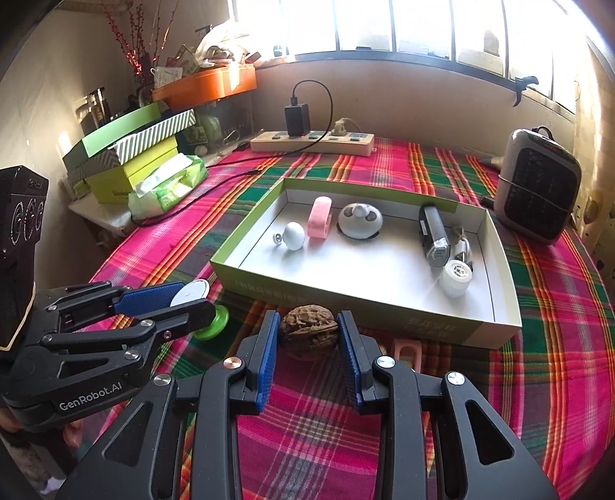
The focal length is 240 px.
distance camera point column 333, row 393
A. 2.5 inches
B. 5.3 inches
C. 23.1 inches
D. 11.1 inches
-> B
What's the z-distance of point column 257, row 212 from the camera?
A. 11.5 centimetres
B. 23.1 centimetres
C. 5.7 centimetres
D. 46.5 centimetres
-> B
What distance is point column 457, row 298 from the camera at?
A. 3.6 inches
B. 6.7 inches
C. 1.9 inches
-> B
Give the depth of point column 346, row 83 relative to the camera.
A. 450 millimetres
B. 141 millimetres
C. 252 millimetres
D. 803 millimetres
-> A
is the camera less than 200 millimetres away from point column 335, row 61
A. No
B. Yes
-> A
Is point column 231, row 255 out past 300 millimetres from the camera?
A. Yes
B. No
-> B
